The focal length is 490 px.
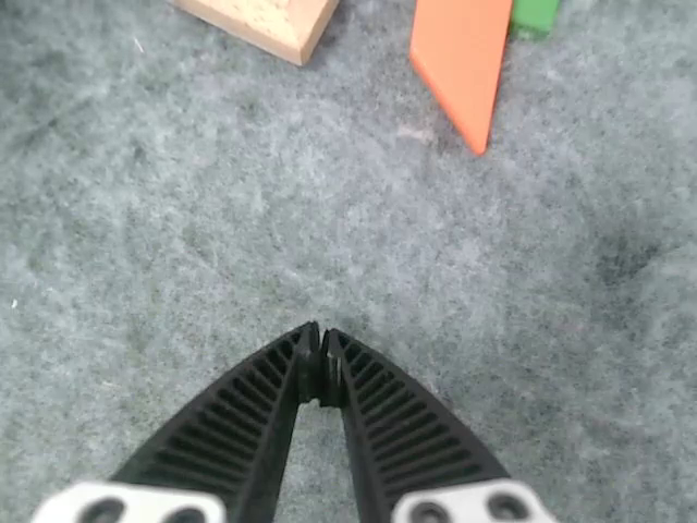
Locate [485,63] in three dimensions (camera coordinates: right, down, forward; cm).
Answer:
(3.9, -6.1, 15.3)

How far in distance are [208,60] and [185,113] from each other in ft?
0.06

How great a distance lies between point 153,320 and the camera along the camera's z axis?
0.15 m

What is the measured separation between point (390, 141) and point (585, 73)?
0.07 m

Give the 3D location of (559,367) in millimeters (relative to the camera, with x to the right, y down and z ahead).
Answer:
(64, 34, 156)

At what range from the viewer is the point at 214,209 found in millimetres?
155

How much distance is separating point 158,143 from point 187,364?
0.07 meters

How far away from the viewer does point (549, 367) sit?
0.513 ft

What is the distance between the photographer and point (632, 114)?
0.16 metres

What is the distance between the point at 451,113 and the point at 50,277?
13.4cm

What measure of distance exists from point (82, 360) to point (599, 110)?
182mm

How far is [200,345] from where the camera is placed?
153mm

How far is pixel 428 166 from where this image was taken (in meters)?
0.16

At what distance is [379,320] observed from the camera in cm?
15.5

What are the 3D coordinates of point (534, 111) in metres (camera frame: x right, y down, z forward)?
(0.057, -0.049, 0.160)

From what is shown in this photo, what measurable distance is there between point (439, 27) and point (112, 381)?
14.8cm

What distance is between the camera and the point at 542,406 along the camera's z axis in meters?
0.15

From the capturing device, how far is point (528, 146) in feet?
0.52
